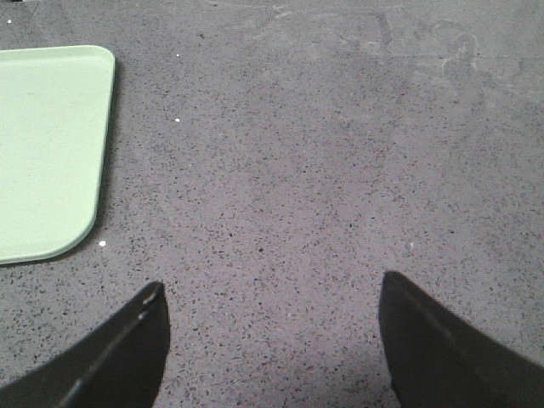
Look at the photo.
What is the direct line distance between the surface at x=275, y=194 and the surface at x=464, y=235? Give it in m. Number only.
0.150

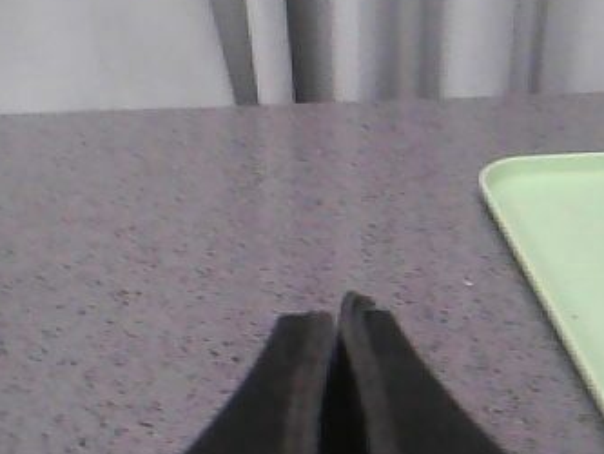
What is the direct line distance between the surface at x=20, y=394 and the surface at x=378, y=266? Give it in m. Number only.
0.180

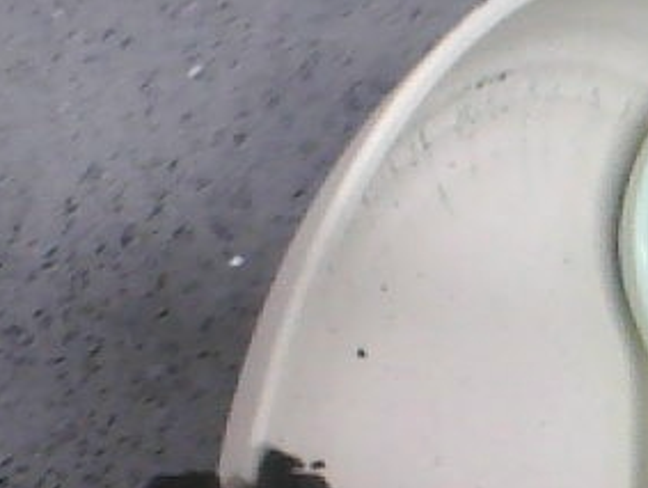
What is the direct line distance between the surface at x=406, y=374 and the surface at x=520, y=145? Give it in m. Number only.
0.045

